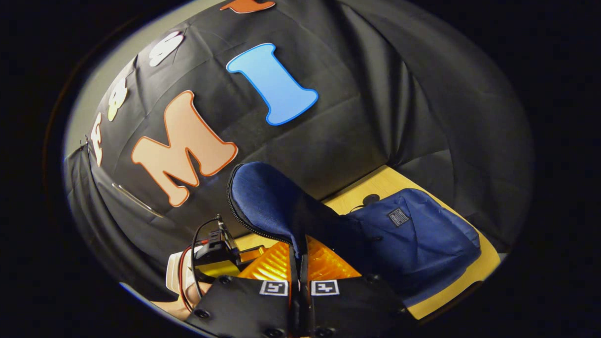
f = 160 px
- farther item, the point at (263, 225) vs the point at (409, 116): point at (409, 116)
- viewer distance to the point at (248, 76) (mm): 335
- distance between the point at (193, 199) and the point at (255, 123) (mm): 366
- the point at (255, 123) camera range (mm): 384
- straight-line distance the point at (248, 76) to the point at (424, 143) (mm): 616
